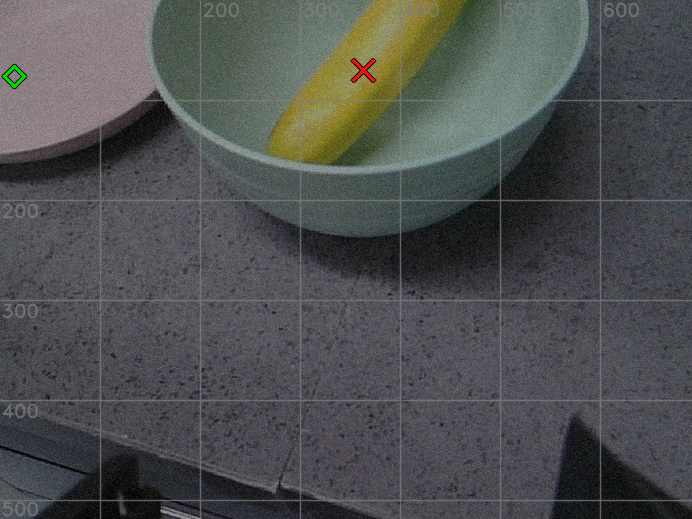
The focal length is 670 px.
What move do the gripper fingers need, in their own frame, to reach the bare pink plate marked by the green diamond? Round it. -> left: 21 cm; up: 6 cm; forward: 36 cm
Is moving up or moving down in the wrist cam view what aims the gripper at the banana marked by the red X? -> up
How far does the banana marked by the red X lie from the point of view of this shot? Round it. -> 34 cm
